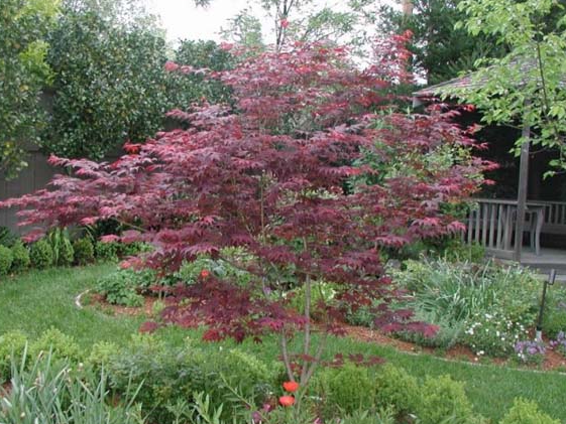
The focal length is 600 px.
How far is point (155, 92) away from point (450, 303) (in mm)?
6009

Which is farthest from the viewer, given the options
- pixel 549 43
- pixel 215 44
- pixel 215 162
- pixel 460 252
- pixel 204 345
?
pixel 215 44

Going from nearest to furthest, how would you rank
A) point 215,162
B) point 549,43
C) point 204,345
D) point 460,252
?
point 215,162, point 204,345, point 549,43, point 460,252

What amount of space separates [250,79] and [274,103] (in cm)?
22

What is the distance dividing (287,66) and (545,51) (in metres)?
3.64

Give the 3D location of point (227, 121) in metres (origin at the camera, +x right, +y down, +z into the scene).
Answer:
(-0.31, -0.51, 3.35)

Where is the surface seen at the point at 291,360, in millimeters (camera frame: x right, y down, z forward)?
(54, 1012, 4115)

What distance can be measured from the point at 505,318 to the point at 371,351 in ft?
4.98

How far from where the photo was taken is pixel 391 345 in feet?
18.7

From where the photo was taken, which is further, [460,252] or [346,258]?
[460,252]

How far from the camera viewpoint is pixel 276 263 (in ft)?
11.6

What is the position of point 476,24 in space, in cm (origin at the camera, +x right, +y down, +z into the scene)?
(199, -193, 629)

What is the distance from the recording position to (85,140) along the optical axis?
9049mm

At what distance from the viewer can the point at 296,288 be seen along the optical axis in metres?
5.81

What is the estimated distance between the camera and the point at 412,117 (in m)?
4.05

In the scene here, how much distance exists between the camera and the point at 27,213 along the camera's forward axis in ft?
12.1

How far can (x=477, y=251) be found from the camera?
361 inches

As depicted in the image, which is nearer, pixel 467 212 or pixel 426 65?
pixel 467 212

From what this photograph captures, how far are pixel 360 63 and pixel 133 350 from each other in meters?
2.55

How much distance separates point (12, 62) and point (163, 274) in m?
5.17

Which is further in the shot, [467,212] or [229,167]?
[467,212]

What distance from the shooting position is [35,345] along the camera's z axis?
3833 mm

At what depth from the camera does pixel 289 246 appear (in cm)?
354
